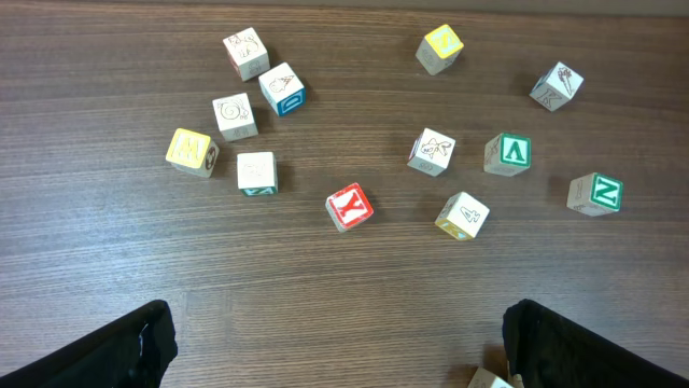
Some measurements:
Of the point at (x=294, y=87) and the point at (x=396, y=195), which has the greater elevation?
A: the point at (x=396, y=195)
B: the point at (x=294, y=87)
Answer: B
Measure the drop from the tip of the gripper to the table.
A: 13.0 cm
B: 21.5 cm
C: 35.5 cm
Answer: B
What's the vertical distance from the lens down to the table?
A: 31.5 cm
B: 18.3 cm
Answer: A
